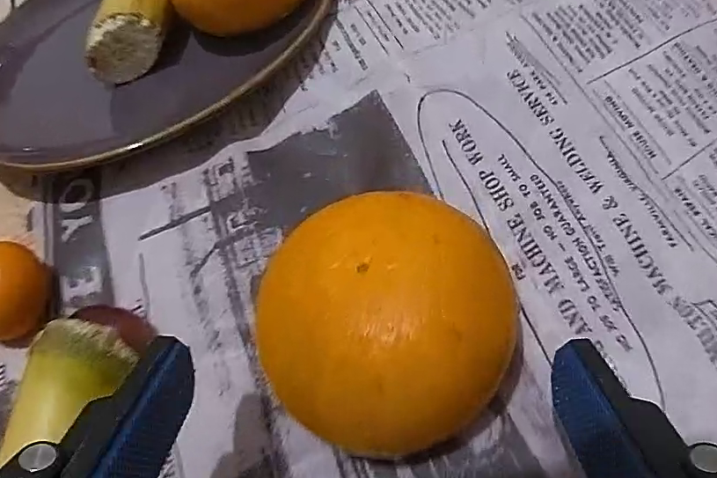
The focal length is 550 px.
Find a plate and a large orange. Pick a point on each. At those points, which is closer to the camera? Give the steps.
Plate: pixel (31, 108), depth ≈ 21.6 cm
Large orange: pixel (387, 303), depth ≈ 10.9 cm
Comparison: 10.9 < 21.6
Closer to the camera: large orange
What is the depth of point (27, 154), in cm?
18.5
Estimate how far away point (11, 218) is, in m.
0.189
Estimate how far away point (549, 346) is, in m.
0.135
